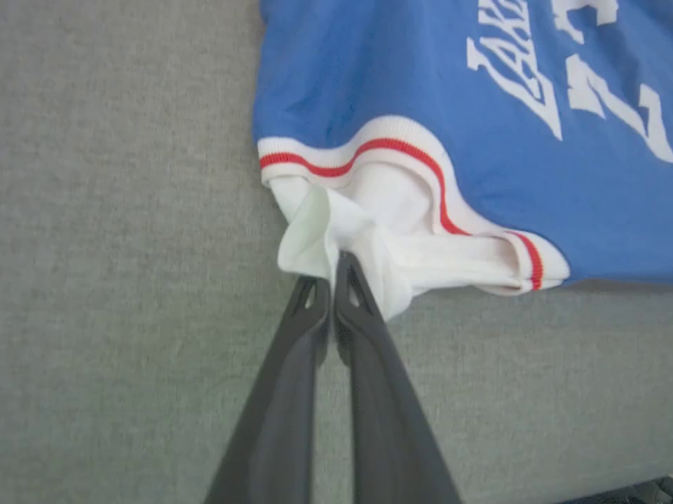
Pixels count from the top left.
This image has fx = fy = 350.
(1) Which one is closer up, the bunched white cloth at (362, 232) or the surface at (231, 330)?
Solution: The bunched white cloth at (362, 232)
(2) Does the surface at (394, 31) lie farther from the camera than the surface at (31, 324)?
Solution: Yes
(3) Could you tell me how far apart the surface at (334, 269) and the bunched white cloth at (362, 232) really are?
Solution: ~1.6 cm
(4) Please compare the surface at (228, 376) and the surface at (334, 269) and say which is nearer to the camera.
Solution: The surface at (334, 269)
